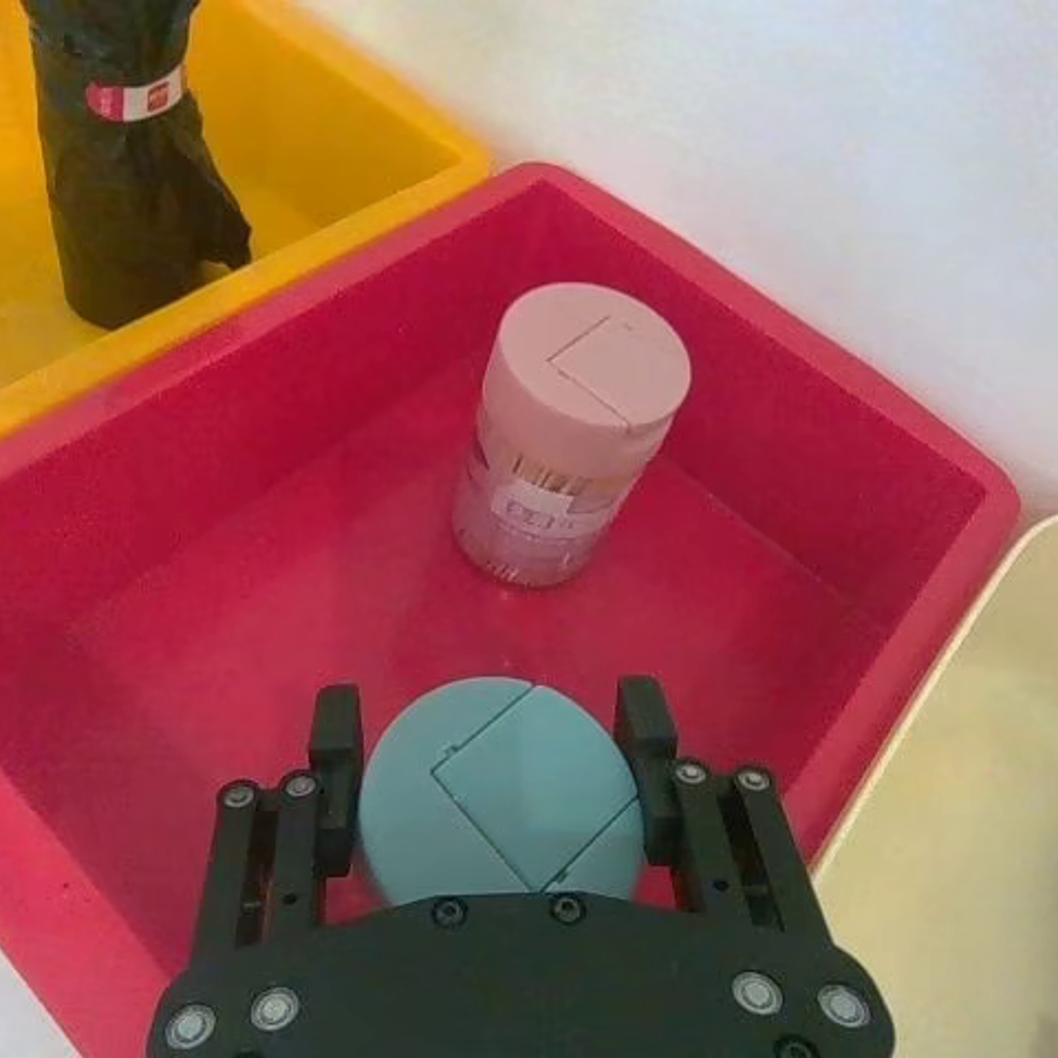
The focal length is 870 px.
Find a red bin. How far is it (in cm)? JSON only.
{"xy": [80, 574], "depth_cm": 22.1}
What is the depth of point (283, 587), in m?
0.252
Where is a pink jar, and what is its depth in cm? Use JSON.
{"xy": [567, 433], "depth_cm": 20.5}
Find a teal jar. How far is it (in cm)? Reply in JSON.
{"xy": [497, 801], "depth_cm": 13.0}
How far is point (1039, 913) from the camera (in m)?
0.240
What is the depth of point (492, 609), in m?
0.261
